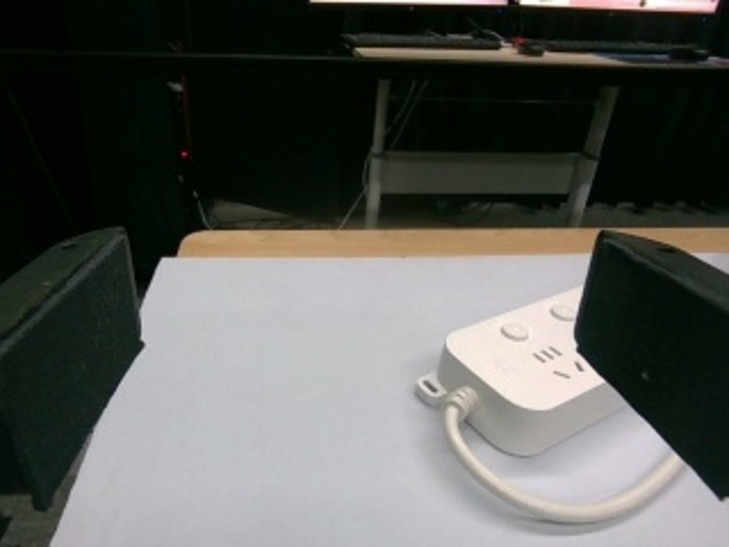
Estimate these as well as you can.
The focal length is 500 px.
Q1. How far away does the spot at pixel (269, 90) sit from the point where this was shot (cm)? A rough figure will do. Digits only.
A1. 177

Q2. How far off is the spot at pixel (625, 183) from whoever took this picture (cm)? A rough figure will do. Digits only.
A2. 237

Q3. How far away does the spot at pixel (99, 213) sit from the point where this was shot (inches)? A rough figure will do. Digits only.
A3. 51

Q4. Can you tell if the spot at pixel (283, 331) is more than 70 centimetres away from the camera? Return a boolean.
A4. false

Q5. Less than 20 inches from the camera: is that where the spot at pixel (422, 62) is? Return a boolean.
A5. false

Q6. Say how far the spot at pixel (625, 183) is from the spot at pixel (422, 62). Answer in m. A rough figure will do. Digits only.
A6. 1.67

